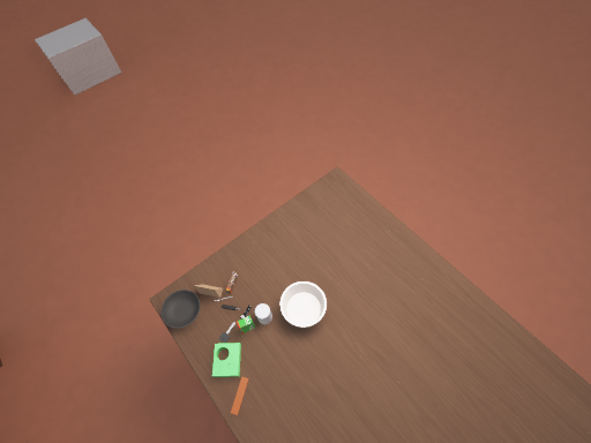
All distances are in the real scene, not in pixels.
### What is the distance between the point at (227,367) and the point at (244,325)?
10.0 centimetres

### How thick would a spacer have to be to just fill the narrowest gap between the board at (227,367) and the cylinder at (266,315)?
6.7 centimetres

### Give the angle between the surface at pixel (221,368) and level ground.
1 degree

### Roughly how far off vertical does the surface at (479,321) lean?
90 degrees

